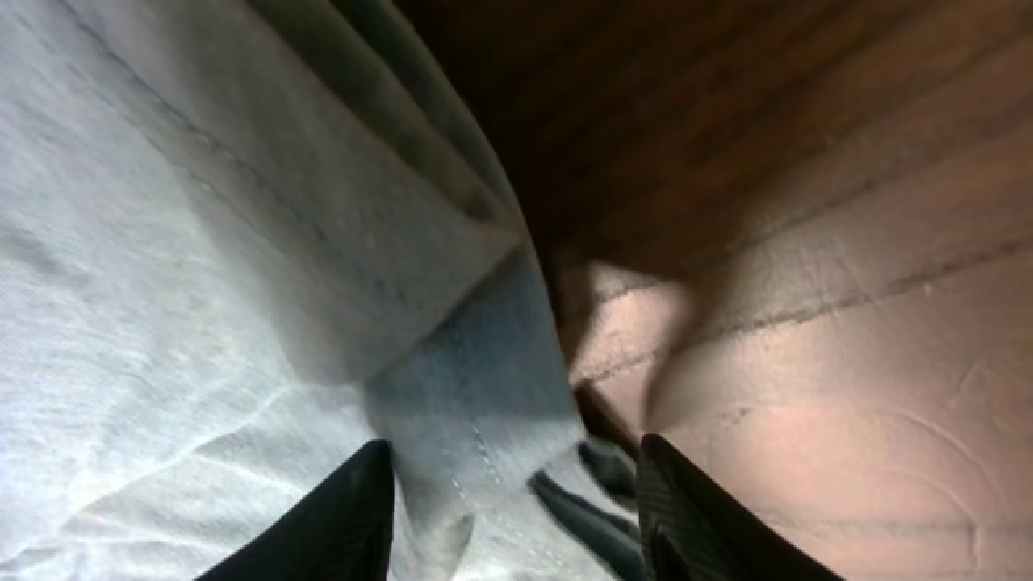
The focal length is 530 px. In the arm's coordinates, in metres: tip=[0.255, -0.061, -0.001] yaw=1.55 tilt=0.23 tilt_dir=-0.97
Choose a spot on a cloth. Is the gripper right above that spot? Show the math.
Cloth: at (310, 249)
Spot straight below the gripper: (523, 427)
Error right in the image ~ -0.036 m
Error up in the image ~ 0.038 m
Image right, in the arm's axes = (cos(yaw), sin(yaw)) = (cos(1.55), sin(1.55)) = (0.021, 1.000)
Image up, in the arm's axes = (-sin(yaw), cos(yaw)) = (-1.000, 0.021)
Move = error right * image right + error up * image up = -0.036 * (0.021, 1.000) + 0.038 * (-1.000, 0.021) = (-0.039, -0.035) m
Goal = tip + move = (0.255, -0.061) + (-0.039, -0.035) = (0.216, -0.096) m
Distance to move = sqrt((-0.039)**2 + (-0.035)**2) = 0.052 m
Lined up (within 0.02 m)? 0.052 >= 0.02, so no
